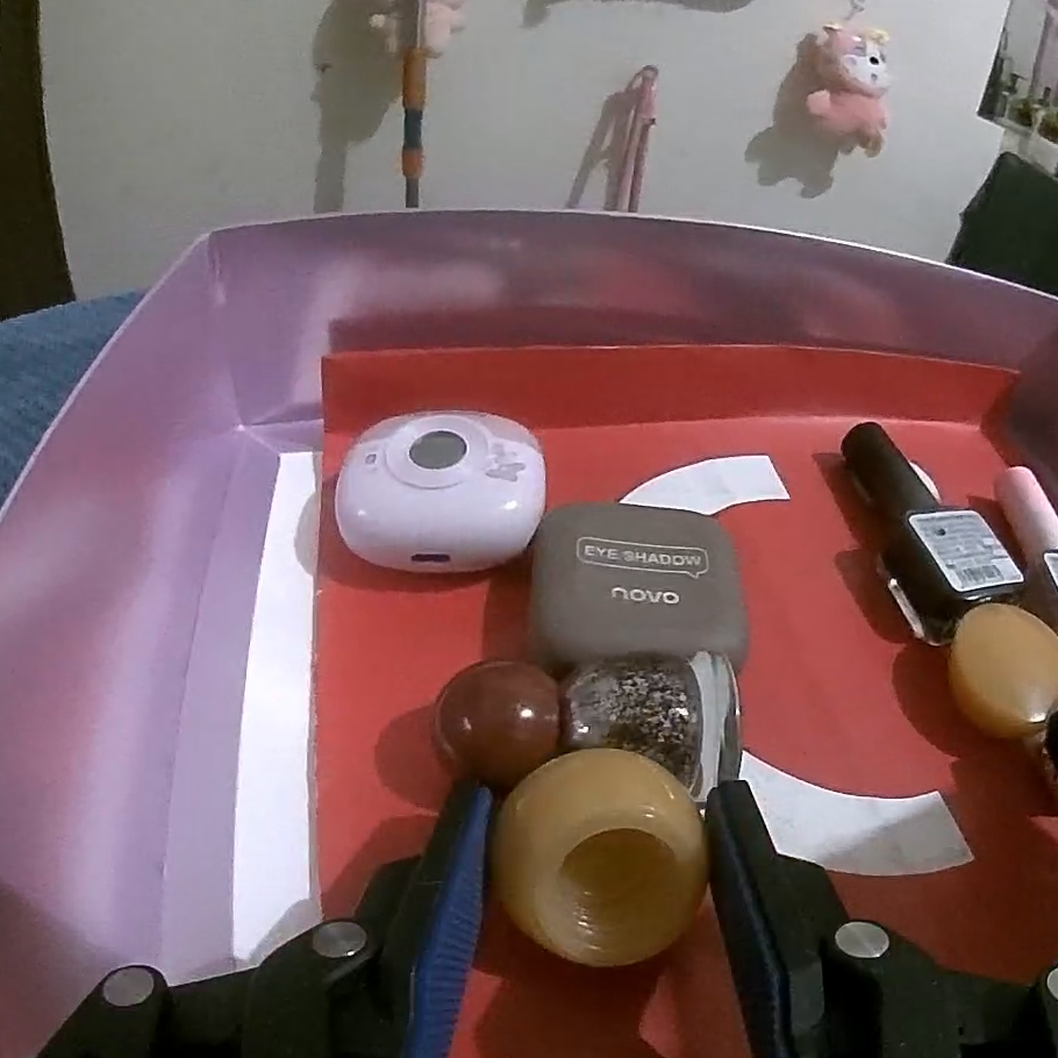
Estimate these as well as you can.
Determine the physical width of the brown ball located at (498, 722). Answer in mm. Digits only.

23

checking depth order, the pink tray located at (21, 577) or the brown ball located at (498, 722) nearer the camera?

pink tray

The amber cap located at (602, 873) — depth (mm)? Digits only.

107

